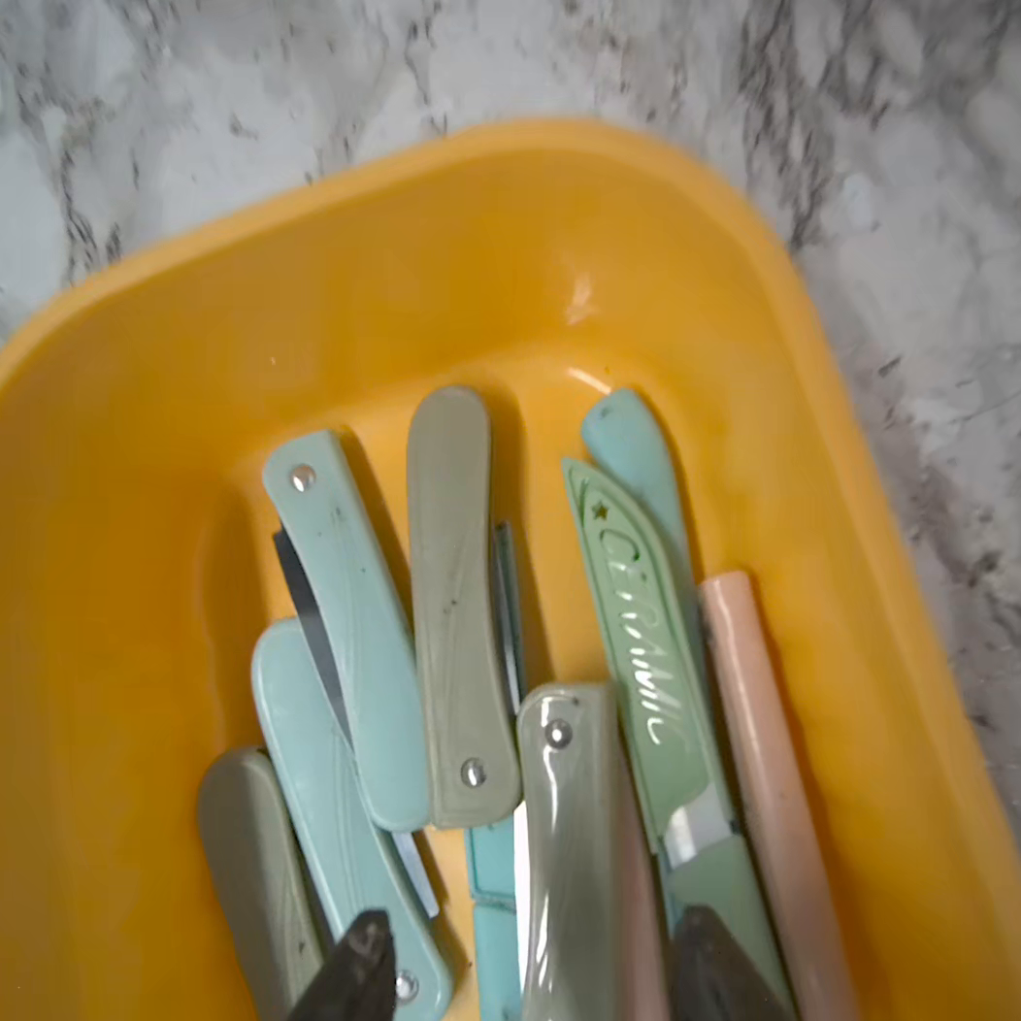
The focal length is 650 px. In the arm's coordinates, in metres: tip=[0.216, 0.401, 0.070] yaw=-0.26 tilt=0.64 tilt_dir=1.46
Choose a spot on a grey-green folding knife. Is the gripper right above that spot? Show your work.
Grey-green folding knife: at (564, 857)
Going straight down, the gripper lands at: (541, 872)
Gap right in the image: about 0.005 m
Gap up in the image: about 0.003 m
Image right, in the arm's axes = (cos(yaw), sin(yaw)) = (cos(-0.26), sin(-0.26)) = (0.966, -0.257)
Image up, in the arm's axes = (-sin(yaw), cos(yaw)) = (0.257, 0.966)
Move = gap right * image right + gap up * image up = 0.005 * (0.966, -0.257) + 0.003 * (0.257, 0.966) = (0.006, 0.002) m
Goal = tip + move = (0.216, 0.401) + (0.006, 0.002) = (0.222, 0.403) m
Length of the move = sqrt(0.006^2 + 0.002^2) = 0.006 m
Lined up (within 0.02 m)? 0.006 < 0.02, so yes
